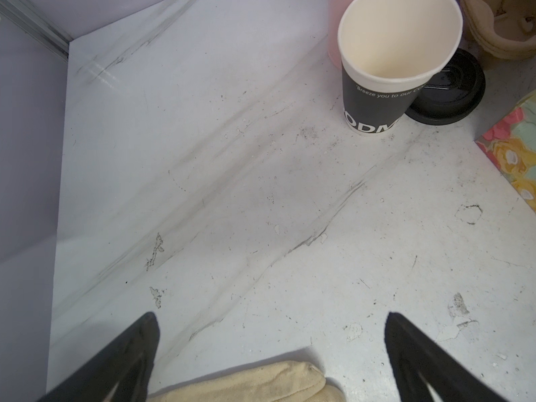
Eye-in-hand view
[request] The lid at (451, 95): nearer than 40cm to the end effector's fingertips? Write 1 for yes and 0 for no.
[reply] 1
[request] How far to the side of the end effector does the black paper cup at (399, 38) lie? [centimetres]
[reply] 11.8cm right
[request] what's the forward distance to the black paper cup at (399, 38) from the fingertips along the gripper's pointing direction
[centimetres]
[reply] 18.3cm
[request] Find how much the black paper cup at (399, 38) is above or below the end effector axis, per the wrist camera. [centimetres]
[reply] 11.7cm up
